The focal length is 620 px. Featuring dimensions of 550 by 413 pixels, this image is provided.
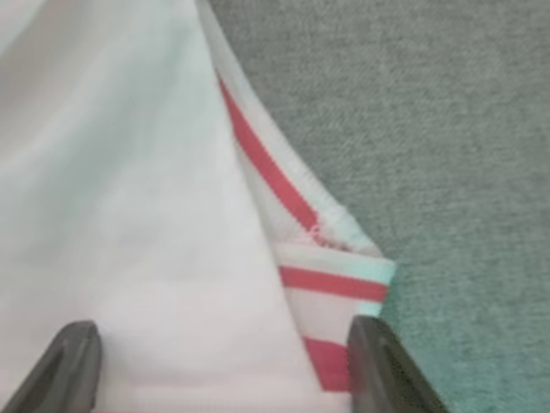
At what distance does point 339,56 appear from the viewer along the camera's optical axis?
0.436 feet

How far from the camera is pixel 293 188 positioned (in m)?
0.117

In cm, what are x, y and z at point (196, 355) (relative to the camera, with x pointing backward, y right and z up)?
(-10.4, -1.3, -2.6)

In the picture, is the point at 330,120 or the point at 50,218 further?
the point at 330,120

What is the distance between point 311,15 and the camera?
5.35 inches

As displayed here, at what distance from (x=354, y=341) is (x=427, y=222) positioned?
33 millimetres

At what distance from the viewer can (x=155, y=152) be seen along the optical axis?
11.3 centimetres

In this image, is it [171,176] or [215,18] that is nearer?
[171,176]

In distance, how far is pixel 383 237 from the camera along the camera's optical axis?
12.0 centimetres

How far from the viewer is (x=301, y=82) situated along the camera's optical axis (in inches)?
5.10

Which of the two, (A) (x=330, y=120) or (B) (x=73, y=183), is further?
(A) (x=330, y=120)

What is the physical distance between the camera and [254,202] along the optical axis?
0.373 ft

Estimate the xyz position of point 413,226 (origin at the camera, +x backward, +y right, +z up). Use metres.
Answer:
(-0.121, 0.026, -0.004)

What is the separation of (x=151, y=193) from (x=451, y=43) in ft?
0.231

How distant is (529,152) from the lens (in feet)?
0.424

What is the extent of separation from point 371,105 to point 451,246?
0.105 ft

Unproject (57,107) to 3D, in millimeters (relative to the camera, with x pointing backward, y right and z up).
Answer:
(-108, -38, 17)

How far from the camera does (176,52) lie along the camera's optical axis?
0.380ft

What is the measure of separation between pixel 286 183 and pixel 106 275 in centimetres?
3.7
